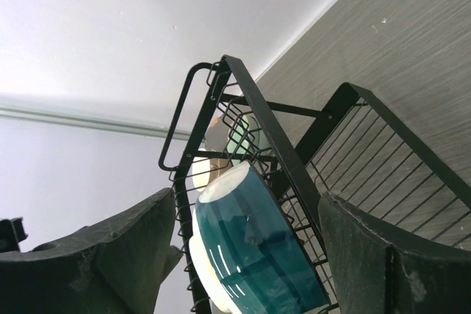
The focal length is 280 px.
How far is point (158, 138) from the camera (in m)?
1.003
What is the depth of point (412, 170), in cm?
36.0
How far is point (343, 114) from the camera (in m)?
0.445
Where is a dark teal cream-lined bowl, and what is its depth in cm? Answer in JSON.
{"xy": [258, 260], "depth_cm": 15.0}
